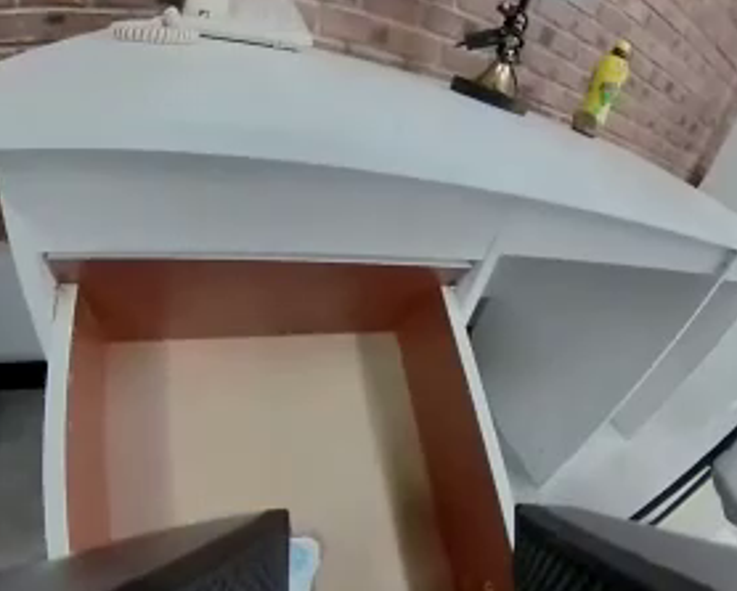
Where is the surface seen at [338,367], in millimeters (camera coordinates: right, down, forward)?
(-30, 68, 377)

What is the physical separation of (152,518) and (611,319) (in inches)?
31.58

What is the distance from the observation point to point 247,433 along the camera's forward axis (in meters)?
0.32

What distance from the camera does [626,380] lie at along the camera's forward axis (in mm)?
670

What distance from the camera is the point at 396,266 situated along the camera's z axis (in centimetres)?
29.7

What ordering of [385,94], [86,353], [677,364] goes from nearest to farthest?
[86,353] < [385,94] < [677,364]

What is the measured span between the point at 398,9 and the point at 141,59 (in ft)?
1.93

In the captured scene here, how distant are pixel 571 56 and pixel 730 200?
35.23 inches

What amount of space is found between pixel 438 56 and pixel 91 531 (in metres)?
0.87

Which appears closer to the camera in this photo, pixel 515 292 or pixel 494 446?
pixel 494 446

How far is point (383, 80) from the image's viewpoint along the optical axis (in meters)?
0.42

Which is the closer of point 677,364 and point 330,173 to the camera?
point 330,173

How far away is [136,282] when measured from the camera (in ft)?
0.82

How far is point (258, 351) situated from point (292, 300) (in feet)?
0.24

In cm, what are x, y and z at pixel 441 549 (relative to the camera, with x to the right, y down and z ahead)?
(6.2, 22.9, 31.6)

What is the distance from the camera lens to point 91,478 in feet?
0.74

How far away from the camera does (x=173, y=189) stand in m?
0.20

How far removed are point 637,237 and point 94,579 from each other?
1.516 ft

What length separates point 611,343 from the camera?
0.71m

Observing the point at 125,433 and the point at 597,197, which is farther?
the point at 125,433

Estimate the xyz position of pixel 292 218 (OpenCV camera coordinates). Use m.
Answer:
(-0.044, -0.045, 0.233)

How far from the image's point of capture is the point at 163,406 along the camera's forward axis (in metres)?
0.30

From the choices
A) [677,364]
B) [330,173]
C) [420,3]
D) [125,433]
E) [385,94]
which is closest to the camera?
[330,173]
